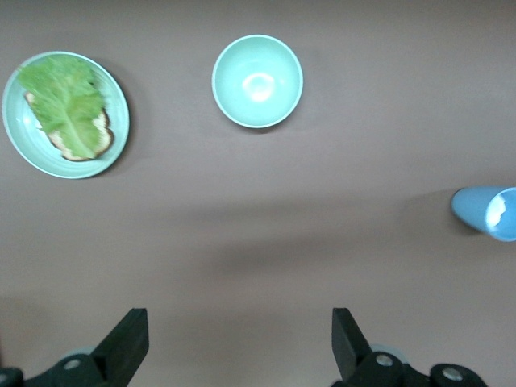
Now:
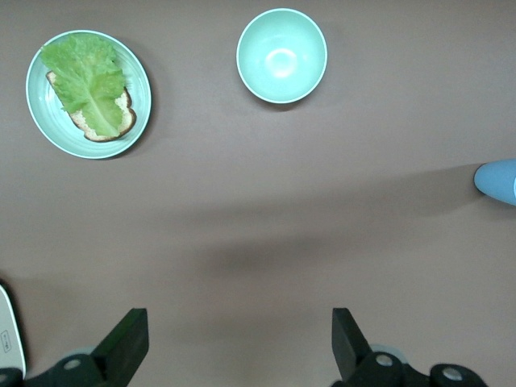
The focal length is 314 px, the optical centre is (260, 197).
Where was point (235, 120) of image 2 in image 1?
[213, 142]
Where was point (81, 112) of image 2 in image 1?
[58, 132]
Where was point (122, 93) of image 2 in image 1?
[100, 114]
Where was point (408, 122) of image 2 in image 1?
[385, 146]
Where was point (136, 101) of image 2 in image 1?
[115, 121]
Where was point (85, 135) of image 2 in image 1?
[63, 154]
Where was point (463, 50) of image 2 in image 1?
[439, 76]
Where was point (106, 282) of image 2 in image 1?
[83, 301]
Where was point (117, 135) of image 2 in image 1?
[92, 156]
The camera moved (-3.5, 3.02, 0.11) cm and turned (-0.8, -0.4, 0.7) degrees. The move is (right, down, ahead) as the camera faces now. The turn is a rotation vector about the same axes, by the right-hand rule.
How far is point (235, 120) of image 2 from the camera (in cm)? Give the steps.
In image 1: (213, 142)
Lens distortion: small
Without the rotation = (213, 142) rotated by (0.8, 0.4, -0.7) degrees = (214, 138)
Disparity in x = 214 − 235 = -21 px
Pixels from centre = 214 − 260 = -46 px
Depth = (focal length × move right − pixels from centre × move ahead) ÷ disparity = (314 × (-3.5) − (-46) × 0.11) ÷ (-21) = (-1099 − (-5.06)) ÷ (-21) = -1093.94 ÷ (-21) = 52.1 cm
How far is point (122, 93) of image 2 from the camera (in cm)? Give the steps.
In image 1: (100, 114)
Lens distortion: small
Without the rotation = (100, 114) rotated by (0.8, 0.4, -0.7) degrees = (101, 112)
Disparity in x = 101 − 122 = -21 px
Pixels from centre = 101 − 260 = -159 px
Depth = (focal length × move right − pixels from centre × move ahead) ÷ disparity = (314 × (-3.5) − (-159) × 0.11) ÷ (-21) = (-1099 − (-17.49)) ÷ (-21) = -1081.51 ÷ (-21) = 51.5 cm
